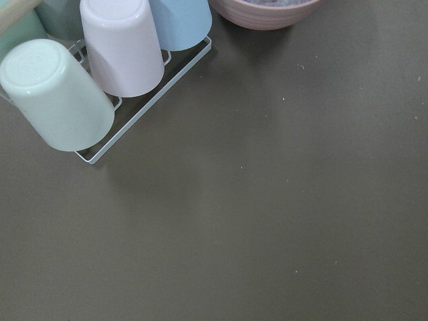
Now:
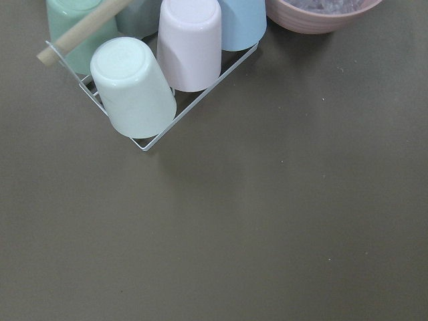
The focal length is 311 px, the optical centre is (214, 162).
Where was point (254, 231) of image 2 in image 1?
[214, 245]
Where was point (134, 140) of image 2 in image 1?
[78, 152]
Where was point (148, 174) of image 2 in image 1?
[95, 189]
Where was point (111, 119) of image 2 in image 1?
[37, 131]
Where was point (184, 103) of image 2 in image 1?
[132, 111]
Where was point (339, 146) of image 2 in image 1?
[302, 148]
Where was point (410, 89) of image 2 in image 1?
[376, 83]
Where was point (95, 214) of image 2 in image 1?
[37, 236]
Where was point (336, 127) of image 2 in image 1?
[298, 128]
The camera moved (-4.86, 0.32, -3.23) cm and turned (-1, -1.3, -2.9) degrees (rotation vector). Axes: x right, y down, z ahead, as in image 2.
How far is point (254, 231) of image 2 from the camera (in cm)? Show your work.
In image 1: (214, 245)
Lens distortion: small
Without the rotation = (214, 245) rotated by (1, 1.3, 2.9) degrees = (217, 239)
Disparity in x = 217 - 254 = -37 px
Pixels from centre = 217 - 214 = 3 px
Depth = (focal length * move right - pixels from centre * move ahead) / disparity = (311 * (-4.86) - 3 * (-3.23)) / (-37) = (-1511.46 - (-9.69)) / (-37) = -1501.77 / (-37) = 40.6 cm
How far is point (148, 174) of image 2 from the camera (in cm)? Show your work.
In image 1: (95, 189)
Lens distortion: small
Without the rotation = (95, 189) rotated by (1, 1.3, 2.9) degrees = (102, 178)
Disparity in x = 102 - 148 = -46 px
Pixels from centre = 102 - 214 = -112 px
Depth = (focal length * move right - pixels from centre * move ahead) / disparity = (311 * (-4.86) - (-112) * (-3.23)) / (-46) = (-1511.46 - 361.76) / (-46) = -1873.22 / (-46) = 40.7 cm
